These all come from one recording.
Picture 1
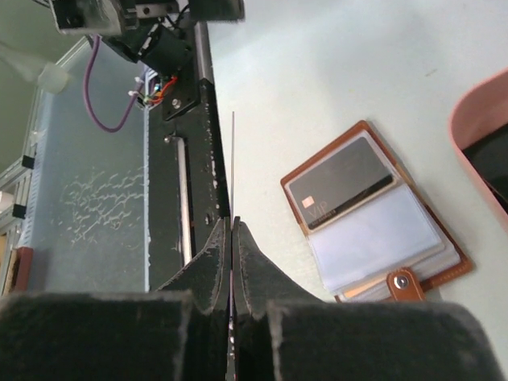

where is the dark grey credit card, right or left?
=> right
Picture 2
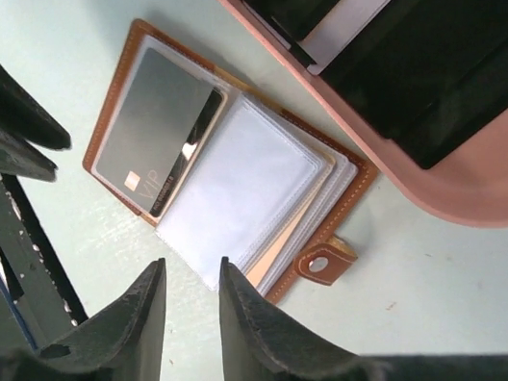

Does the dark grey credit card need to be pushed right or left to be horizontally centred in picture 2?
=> right
